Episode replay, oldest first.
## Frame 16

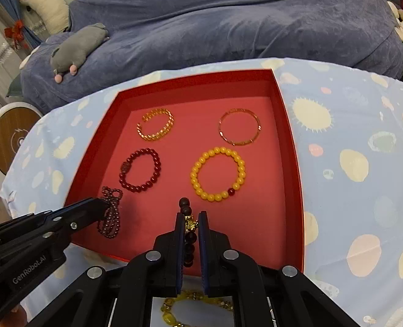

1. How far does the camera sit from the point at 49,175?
It's about 28.6 cm away.
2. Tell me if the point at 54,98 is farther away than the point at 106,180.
Yes.
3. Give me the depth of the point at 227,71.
That's 23.4 cm.
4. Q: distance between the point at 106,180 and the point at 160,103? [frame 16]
Looks like 14.8 cm.
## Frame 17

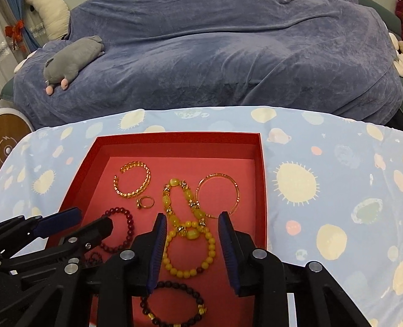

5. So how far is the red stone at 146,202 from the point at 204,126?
roughly 15.9 cm
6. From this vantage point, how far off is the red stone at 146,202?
23.8 cm or so.
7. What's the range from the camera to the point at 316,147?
It's about 26.2 cm away.
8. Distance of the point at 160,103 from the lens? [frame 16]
Depth: 29.4 cm.
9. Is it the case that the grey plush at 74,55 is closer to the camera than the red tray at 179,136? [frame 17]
No.
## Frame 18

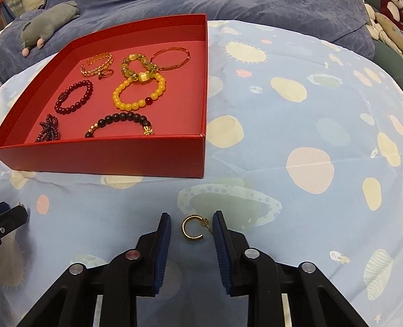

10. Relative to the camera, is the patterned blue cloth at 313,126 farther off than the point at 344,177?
Yes.
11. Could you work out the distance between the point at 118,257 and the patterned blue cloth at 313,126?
roughly 19.4 cm
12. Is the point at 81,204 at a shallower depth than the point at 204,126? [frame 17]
Yes.
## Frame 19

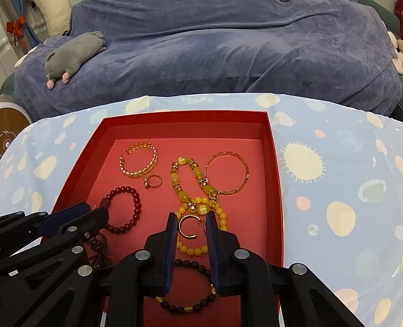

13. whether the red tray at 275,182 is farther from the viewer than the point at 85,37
No.
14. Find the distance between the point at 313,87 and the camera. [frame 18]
Somewhere near 19.9 cm.
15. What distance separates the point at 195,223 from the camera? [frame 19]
It's about 19.6 cm away.
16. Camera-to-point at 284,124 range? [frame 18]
Its depth is about 16.6 cm.
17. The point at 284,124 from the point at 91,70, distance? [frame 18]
About 26.2 cm apart.
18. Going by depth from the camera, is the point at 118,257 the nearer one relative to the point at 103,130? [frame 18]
Yes.
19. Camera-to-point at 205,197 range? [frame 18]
13.3 cm.
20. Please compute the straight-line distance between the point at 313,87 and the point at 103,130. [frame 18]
I'd say 25.0 cm.
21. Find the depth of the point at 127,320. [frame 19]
About 4.2 cm from the camera.
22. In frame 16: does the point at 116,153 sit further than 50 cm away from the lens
No.
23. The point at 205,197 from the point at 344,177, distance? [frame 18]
About 12.8 cm apart.
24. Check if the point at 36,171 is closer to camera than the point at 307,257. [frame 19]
No.
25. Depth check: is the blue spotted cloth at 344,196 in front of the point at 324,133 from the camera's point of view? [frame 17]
Yes.
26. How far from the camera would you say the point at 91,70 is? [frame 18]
Around 22.0 cm.
